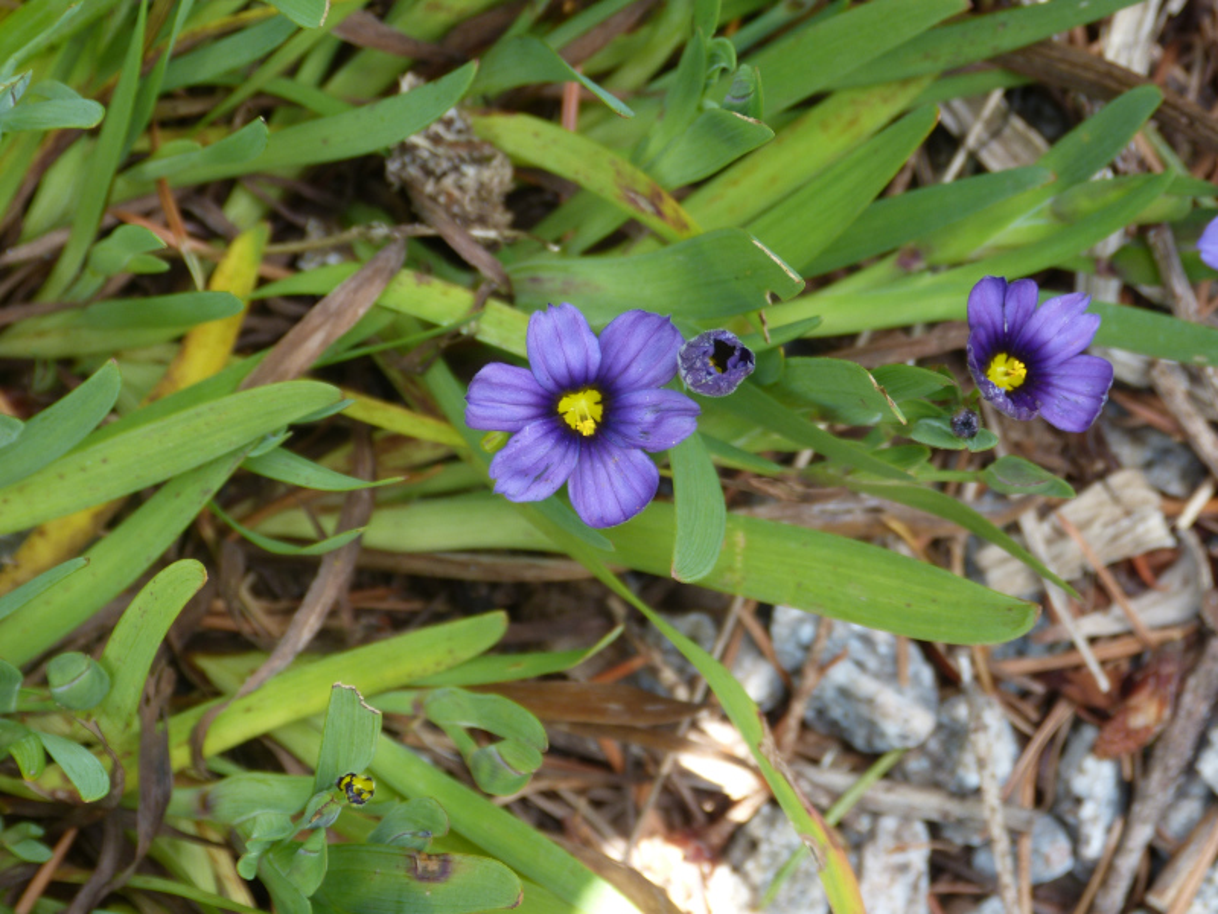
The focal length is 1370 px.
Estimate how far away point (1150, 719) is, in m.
0.193
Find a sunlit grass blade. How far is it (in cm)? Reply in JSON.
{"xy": [142, 643], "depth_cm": 14.8}
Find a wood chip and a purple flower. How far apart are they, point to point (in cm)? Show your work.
Wood chip: pixel (1100, 523), depth ≈ 19.8 cm
Purple flower: pixel (585, 412), depth ≈ 14.7 cm
Offset in the image plane ≈ 7.5 cm
Depth offset = 19.8 - 14.7 = 5.1 cm
Straight-line distance = √(offset in the image plane² + depth offset²) = √(7.5² + 5.1²) = 9.1 cm
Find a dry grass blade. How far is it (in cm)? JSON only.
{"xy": [312, 597], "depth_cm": 16.9}
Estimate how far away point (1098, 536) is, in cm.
19.8
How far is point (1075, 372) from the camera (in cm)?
15.0
